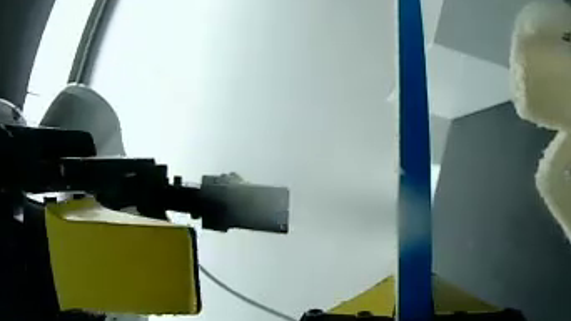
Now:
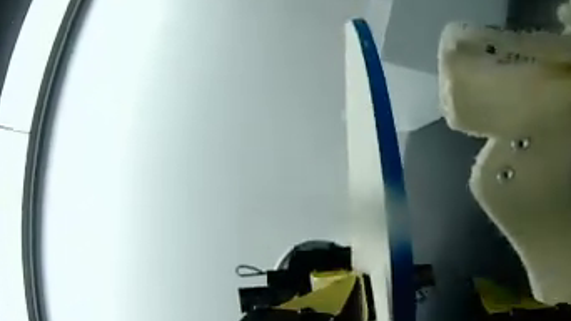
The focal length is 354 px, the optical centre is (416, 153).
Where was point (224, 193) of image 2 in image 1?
[255, 171]
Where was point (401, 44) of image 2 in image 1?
[453, 31]
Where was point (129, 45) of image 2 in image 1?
[165, 21]
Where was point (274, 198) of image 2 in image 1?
[306, 179]
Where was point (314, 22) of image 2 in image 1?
[355, 5]
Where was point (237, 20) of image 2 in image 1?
[277, 0]
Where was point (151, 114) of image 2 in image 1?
[185, 89]
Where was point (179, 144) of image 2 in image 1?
[212, 120]
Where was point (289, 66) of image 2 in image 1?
[328, 47]
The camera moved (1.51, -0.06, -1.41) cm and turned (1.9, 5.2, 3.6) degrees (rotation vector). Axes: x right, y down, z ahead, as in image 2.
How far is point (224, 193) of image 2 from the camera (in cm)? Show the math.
Match in image 1: (255, 171)
Lens distortion: too large to triangulate
Estimated depth ≈ 138.3 cm
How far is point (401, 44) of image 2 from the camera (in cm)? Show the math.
Match in image 1: (453, 31)
Lens distortion: too large to triangulate
Estimated depth ≈ 35.9 cm
